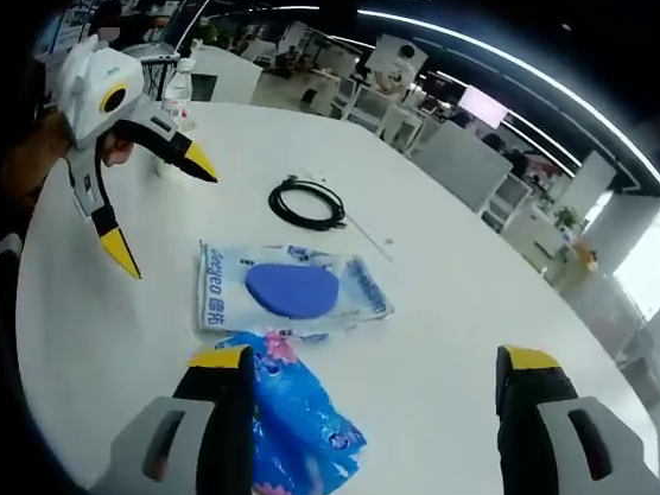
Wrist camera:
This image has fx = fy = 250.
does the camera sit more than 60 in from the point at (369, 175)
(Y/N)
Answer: N
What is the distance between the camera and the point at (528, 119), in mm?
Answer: The point at (528, 119) has a depth from the camera of 3422 mm.
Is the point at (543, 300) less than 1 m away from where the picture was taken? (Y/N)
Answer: Y
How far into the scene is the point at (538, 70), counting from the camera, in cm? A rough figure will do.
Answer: In this image, the depth of the point at (538, 70) is roughly 195 cm.
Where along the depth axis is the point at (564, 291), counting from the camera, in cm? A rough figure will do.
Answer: Along the camera's viewing axis, the point at (564, 291) is 200 cm out.
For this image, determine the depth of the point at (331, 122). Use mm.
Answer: The point at (331, 122) is at a depth of 944 mm.
